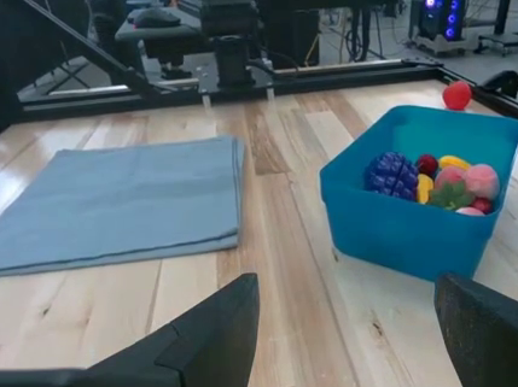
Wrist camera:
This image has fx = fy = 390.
the grey cloth near (131,204) left or right of hand = left
the pink ball near (482,180) horizontal side vs hand = right
fingertips to the grey cloth near (131,204) along approach axis (cm) = 27.3
